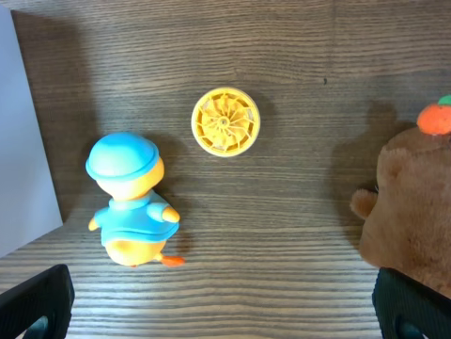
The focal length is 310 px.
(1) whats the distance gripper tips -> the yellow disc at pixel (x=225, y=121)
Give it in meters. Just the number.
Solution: 0.150
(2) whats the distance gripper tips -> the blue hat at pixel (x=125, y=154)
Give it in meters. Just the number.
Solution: 0.147
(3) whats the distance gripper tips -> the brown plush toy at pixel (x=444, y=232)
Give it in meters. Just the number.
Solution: 0.149
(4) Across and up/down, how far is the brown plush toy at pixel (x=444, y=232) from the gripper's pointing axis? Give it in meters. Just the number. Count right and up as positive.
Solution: (0.126, -0.034)
